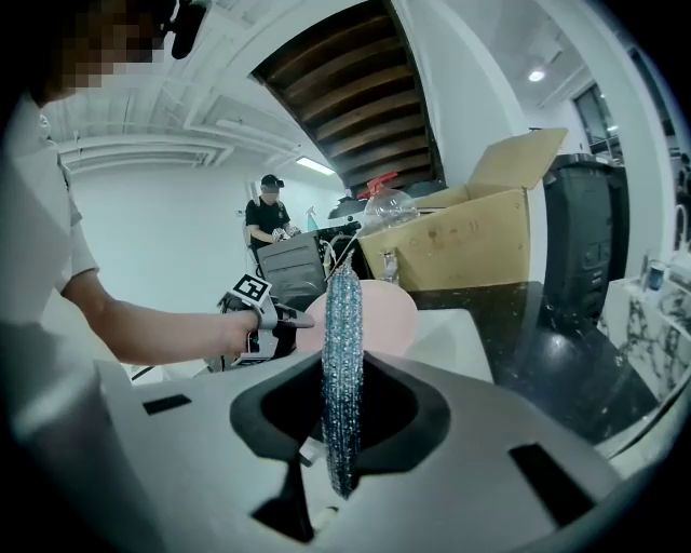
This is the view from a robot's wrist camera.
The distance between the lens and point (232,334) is 21.4 cm.
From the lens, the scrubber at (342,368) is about 7.7 cm away.
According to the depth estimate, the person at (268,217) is 169.2 cm from the camera.
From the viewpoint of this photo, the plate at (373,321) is 32.3 cm away.
